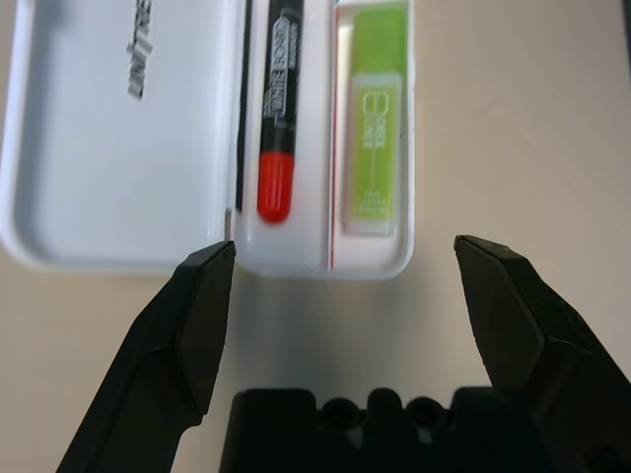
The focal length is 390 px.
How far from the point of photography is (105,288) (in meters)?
0.202

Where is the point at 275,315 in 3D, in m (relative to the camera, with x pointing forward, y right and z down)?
(0.189, -0.020, 0.037)

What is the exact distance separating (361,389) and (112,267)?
0.119 m

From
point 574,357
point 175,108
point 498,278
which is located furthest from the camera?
point 175,108

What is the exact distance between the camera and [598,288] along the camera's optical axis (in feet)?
0.569

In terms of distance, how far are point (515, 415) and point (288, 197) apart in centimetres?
14.3

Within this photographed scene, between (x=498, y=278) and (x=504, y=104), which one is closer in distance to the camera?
(x=498, y=278)

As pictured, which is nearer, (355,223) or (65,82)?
(65,82)

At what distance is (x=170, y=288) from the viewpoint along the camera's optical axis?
9.3 centimetres

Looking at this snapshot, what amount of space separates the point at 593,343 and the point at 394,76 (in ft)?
0.497

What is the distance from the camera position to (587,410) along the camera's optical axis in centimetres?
6.9

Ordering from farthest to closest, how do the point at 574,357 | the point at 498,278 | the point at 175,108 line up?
the point at 175,108, the point at 498,278, the point at 574,357

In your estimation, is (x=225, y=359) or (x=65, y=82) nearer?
(x=65, y=82)

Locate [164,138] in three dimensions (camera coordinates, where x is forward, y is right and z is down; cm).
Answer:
(16.8, -6.6, -4.3)

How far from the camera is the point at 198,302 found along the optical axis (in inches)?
3.62

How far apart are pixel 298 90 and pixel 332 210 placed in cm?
6.5

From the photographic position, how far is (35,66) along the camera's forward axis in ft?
0.421

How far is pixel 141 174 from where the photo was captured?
159 mm

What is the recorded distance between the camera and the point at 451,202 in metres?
0.187

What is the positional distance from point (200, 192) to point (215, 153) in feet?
0.072

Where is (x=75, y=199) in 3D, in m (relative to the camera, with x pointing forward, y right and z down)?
(0.138, -0.086, -0.014)

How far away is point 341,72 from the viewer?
0.201 m

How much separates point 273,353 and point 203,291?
10.1cm
